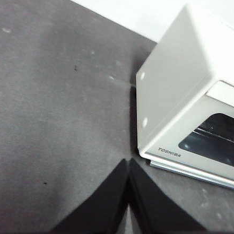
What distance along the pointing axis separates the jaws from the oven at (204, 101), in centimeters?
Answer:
17.2cm.
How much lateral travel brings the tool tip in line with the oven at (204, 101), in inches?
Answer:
3.6in to the right.
